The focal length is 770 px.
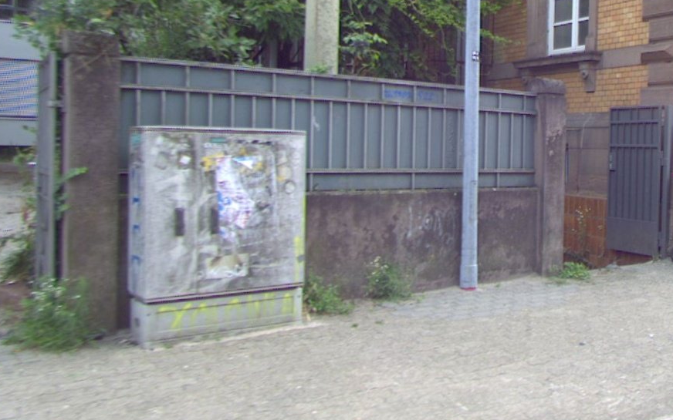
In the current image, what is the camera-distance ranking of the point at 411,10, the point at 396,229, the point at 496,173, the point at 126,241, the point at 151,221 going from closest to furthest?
the point at 151,221, the point at 126,241, the point at 396,229, the point at 496,173, the point at 411,10

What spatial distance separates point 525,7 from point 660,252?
4.78 metres

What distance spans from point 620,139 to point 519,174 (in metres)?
2.66

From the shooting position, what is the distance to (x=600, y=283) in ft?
23.6

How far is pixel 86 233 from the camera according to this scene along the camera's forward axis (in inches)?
212

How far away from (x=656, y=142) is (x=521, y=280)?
289cm

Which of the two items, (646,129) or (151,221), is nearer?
(151,221)

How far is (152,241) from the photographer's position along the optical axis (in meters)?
5.20

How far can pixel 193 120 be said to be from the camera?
5.83 m

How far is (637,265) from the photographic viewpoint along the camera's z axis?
8.18 metres

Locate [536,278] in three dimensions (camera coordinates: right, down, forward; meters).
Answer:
(1.98, 0.66, 7.40)

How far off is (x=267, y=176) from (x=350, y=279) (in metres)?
1.37

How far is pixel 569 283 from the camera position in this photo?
23.7ft

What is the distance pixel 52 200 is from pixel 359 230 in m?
2.31

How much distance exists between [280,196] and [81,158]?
1.29 metres

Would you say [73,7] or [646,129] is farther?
[646,129]

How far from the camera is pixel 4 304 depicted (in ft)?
20.0

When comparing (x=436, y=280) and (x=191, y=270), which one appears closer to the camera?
(x=191, y=270)

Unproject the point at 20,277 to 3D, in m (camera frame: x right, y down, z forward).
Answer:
(-2.12, 0.44, 5.77)

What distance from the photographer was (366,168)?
6587mm

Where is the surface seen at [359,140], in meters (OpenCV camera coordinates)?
(0.20, -0.57, 6.54)

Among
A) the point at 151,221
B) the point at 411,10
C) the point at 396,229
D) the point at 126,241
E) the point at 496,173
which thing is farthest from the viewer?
the point at 411,10

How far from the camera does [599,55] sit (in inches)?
400
